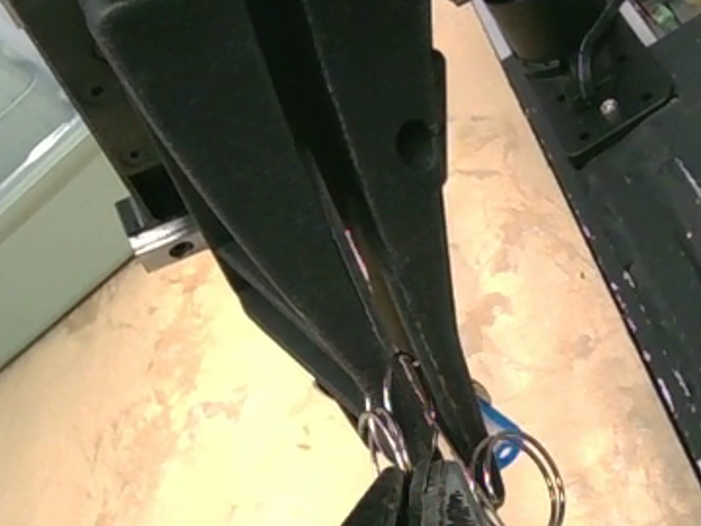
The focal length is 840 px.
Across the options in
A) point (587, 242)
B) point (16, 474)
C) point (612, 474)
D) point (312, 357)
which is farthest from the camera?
point (16, 474)

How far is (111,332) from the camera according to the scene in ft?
2.266

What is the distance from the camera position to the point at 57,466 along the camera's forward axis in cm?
63.3

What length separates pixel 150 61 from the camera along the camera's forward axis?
0.422 ft

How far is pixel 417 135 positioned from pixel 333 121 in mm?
16

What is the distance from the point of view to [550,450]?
38.5 cm

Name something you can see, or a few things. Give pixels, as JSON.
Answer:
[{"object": "blue tag", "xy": [503, 449]}]

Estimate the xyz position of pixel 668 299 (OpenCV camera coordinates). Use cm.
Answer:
(15.3, 1.7, 38.6)

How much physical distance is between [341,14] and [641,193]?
1.098 ft

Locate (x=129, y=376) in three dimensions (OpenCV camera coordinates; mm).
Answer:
(-160, 86, 640)

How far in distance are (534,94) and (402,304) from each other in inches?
15.68

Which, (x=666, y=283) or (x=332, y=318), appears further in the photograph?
(x=666, y=283)

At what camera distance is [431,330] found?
0.515ft

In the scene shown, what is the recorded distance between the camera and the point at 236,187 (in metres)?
0.143

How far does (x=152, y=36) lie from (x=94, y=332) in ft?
2.014

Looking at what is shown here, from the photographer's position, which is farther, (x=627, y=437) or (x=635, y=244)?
(x=635, y=244)

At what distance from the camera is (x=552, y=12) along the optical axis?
1.552 ft

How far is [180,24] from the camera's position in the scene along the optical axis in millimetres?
127
